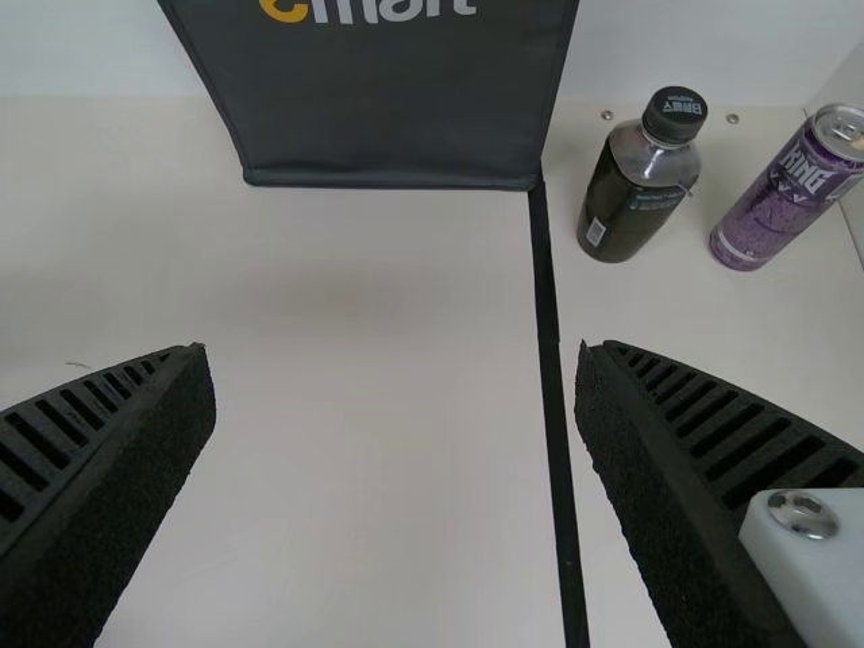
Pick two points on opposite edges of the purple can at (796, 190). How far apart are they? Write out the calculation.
Real size ≈ 5.5 cm
Edges: (768, 166), (822, 212)
Apparent size = √((822 − 768)² + (212 − 166)²) = 71 px
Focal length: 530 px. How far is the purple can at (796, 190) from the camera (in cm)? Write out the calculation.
Depth = focal length × real size ÷ apparent size = 530 × 5.5 ÷ 71 = 41.1 cm
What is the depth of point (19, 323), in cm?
47.9
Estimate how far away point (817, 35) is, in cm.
52.6
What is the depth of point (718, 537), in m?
0.064
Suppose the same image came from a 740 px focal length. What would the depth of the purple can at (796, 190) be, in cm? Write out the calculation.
Depth = focal length × real size ÷ apparent size = 740 × 5.5 ÷ 71 = 57.3 cm
